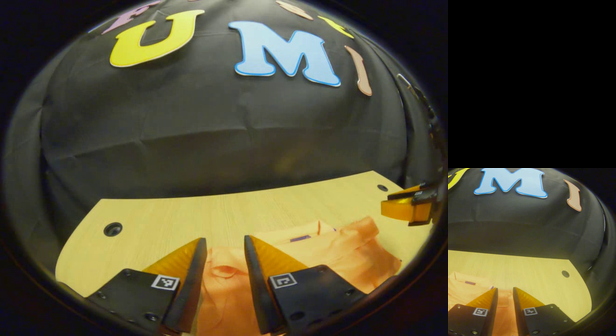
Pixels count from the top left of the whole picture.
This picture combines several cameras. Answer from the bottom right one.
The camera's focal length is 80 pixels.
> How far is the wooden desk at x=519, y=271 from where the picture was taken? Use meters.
about 0.312 m
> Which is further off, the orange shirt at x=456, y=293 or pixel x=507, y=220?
pixel x=507, y=220
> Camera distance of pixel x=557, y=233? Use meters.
about 0.431 m
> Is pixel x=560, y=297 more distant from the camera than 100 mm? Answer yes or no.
yes
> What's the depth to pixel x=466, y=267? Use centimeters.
about 22.0 cm
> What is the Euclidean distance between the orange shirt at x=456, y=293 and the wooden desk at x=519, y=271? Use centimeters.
about 26.0 cm
